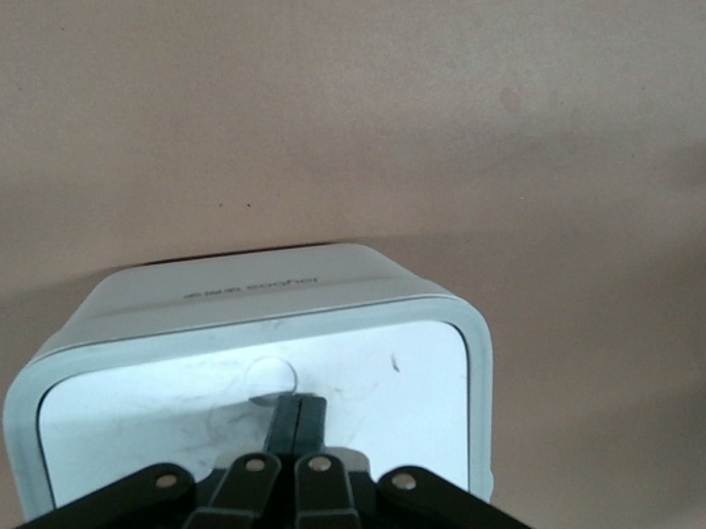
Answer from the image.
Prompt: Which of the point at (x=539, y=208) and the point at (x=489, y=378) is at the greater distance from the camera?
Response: the point at (x=539, y=208)

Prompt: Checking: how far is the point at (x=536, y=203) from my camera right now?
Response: 289 millimetres

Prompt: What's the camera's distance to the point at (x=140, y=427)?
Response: 147 millimetres

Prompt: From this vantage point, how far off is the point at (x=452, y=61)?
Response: 257 millimetres

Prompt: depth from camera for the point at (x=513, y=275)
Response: 297 millimetres

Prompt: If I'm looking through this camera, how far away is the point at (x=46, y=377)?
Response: 136 millimetres

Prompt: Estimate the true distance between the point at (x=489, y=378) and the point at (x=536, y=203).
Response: 148 millimetres

